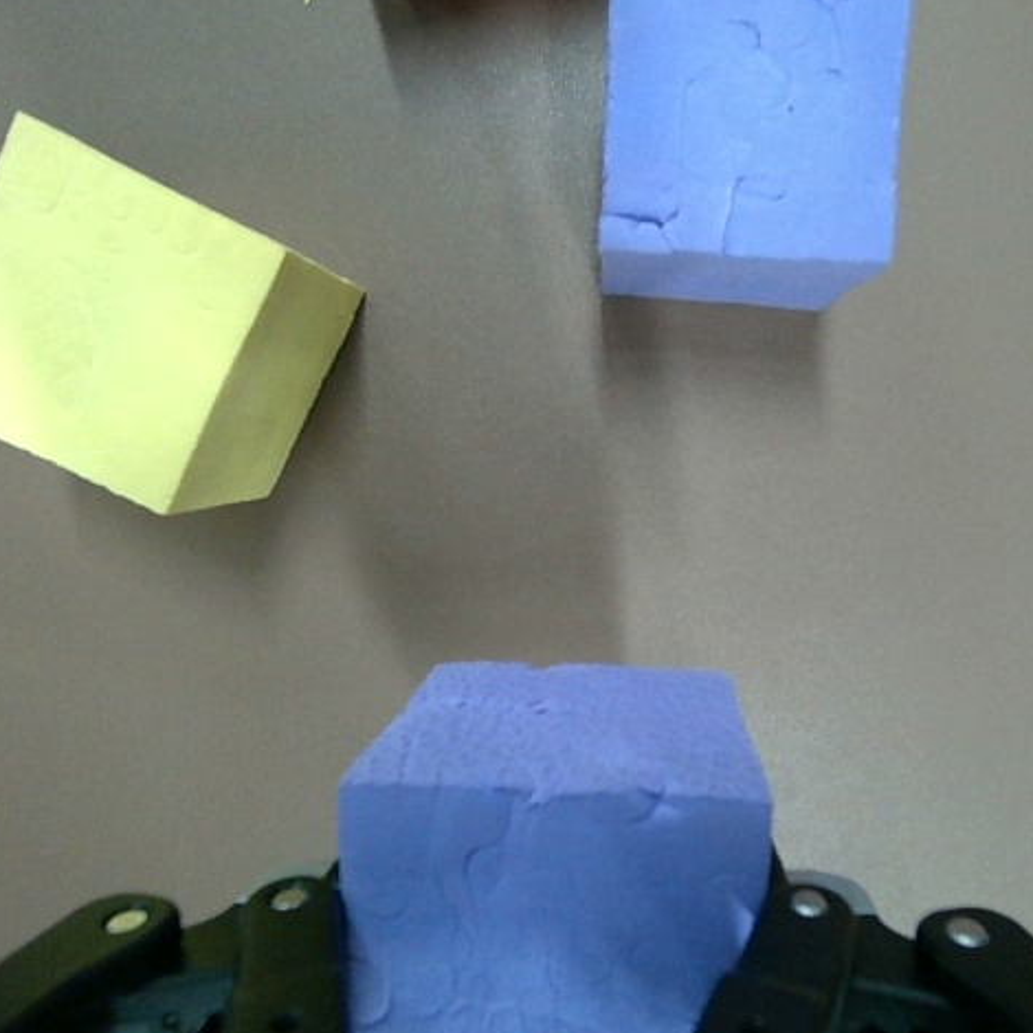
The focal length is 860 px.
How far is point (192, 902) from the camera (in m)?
0.249
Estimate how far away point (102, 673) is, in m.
0.242
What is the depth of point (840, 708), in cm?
25.0
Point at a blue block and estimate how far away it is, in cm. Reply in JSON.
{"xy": [754, 102], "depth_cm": 17.6}
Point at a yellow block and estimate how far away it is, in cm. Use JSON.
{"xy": [128, 335], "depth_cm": 17.6}
